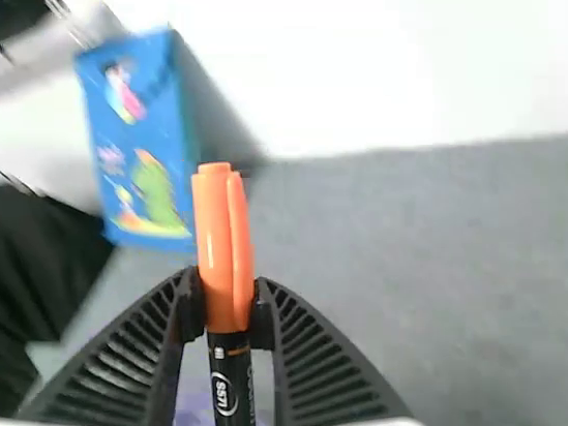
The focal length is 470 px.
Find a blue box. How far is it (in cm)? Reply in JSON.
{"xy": [143, 143], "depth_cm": 65.6}
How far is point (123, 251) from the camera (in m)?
0.77
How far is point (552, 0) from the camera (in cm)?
37.4
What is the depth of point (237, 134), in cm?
65.6
